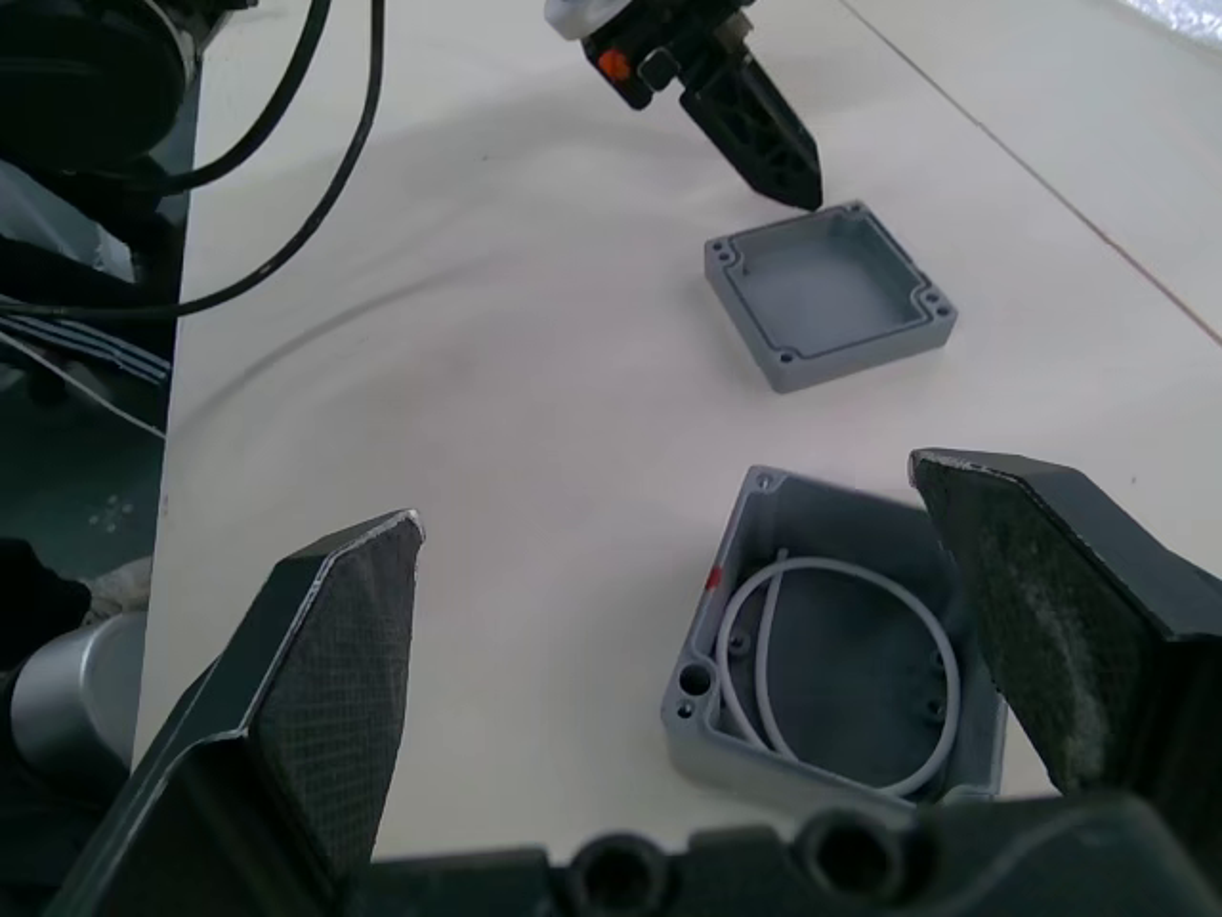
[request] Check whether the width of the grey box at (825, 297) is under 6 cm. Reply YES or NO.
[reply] NO
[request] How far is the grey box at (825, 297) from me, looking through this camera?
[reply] About 29.9 cm from the camera.
